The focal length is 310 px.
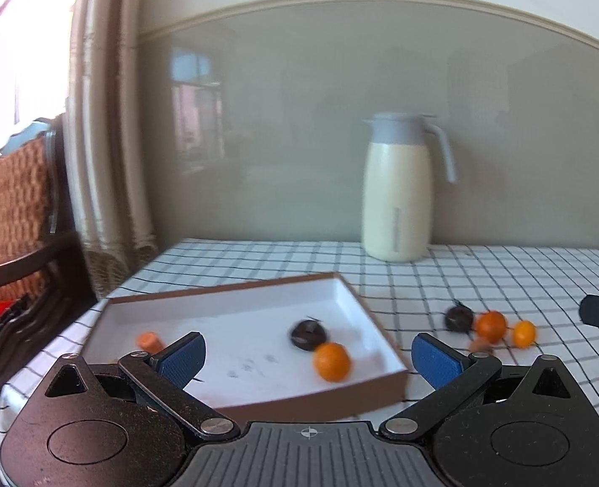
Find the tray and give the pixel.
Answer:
(365,305)

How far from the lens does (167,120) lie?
679 millimetres

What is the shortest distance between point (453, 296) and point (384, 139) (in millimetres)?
286

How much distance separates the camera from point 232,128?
0.661 metres

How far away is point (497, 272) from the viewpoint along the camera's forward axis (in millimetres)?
497

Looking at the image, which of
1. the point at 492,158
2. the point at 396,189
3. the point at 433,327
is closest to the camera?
the point at 433,327

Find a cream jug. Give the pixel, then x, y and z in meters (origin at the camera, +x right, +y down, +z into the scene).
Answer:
(396, 195), at (0.167, -0.083, 0.522)

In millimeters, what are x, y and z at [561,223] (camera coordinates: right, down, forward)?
(635, -59, 570)

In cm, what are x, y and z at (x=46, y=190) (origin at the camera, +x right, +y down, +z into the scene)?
(-68.8, -15.5, 64.1)

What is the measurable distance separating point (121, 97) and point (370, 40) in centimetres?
56.4

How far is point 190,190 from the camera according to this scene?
724 millimetres

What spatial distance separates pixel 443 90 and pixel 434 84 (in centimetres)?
2.2

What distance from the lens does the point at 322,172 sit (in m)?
0.657

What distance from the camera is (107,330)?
0.344 m

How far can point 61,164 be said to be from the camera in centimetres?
63.9

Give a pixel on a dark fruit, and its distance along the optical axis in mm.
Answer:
[307, 335], 338 mm

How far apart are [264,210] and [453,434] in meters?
0.675

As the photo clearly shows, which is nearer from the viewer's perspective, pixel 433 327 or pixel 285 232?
pixel 433 327

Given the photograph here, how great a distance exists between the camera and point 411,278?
1.658 feet

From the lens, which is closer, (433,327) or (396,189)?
(433,327)
